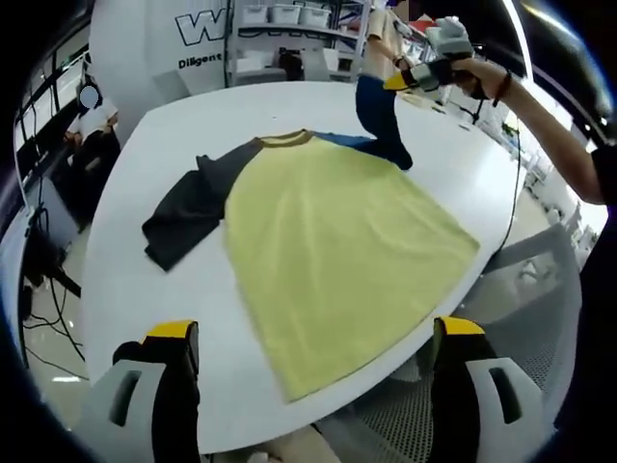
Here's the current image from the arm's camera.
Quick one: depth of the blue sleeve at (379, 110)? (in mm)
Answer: It's roughly 326 mm from the lens.
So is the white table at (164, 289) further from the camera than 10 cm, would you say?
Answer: Yes
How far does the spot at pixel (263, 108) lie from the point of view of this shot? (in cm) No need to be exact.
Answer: Close to 56 cm.
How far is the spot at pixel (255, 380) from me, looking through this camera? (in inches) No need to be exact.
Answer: Somewhere near 6 in.
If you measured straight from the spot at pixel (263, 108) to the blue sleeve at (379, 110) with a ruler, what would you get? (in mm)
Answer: Approximately 403 mm.
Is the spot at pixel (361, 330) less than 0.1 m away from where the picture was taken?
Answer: No
